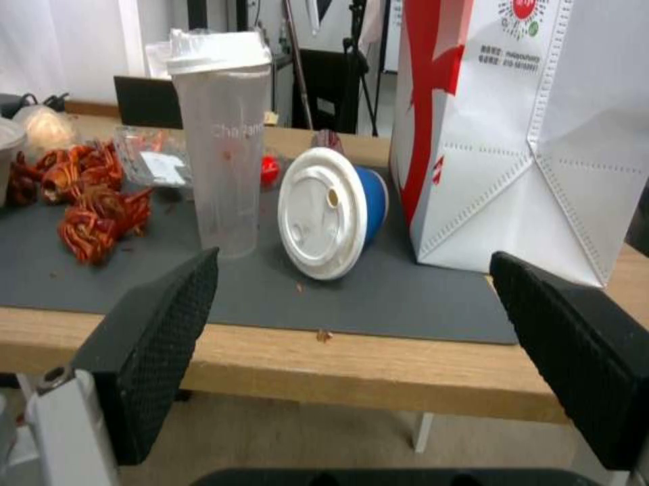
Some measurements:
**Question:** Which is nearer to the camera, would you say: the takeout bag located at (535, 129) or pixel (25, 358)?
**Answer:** pixel (25, 358)

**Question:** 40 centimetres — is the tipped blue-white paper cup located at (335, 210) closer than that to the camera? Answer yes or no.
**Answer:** yes

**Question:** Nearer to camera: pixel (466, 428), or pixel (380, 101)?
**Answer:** pixel (466, 428)

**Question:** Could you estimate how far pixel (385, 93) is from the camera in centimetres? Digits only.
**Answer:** 279.9

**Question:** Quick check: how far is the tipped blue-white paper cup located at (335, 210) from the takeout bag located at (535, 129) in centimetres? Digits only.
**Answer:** 19.6

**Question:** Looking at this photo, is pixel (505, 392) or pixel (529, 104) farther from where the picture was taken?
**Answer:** pixel (529, 104)

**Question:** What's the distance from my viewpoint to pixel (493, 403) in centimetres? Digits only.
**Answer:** 22.5

